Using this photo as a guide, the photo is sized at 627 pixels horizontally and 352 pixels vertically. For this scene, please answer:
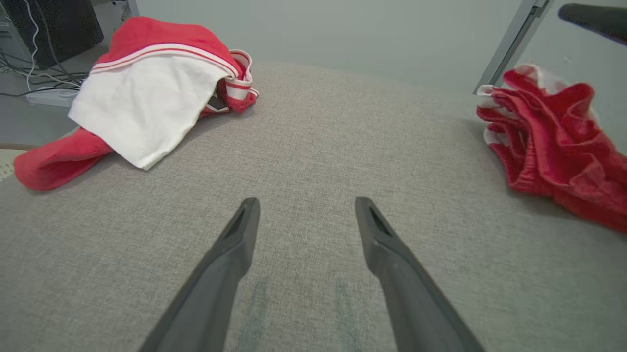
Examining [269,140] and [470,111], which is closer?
[269,140]

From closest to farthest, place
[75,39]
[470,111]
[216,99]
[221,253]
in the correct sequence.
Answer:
[221,253], [216,99], [470,111], [75,39]

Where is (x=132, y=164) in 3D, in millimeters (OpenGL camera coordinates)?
(-154, 19, -198)

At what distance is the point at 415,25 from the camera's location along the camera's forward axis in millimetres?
576

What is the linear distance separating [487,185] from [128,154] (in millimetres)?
305

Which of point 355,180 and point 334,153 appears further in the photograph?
point 334,153

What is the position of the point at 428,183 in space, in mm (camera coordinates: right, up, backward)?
(98, 3, -205)

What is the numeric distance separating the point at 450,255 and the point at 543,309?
0.063 metres

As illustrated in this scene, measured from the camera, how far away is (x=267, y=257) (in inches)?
6.05

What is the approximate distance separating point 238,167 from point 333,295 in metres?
0.125

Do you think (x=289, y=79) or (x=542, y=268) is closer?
(x=542, y=268)

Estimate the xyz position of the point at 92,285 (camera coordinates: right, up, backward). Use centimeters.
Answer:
(-13.4, -6.0, -13.7)

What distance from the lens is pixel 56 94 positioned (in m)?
0.903

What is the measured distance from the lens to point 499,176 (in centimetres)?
21.9

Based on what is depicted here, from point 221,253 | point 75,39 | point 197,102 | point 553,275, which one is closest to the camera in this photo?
point 221,253

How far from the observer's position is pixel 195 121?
0.715 feet

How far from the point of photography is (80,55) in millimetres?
1147

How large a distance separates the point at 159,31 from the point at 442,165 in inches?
12.05

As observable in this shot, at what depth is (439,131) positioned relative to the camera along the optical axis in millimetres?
266

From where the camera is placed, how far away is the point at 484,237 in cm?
17.3

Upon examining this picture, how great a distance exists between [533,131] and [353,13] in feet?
1.839

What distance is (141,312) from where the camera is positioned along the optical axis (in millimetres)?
130

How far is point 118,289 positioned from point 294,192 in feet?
0.414
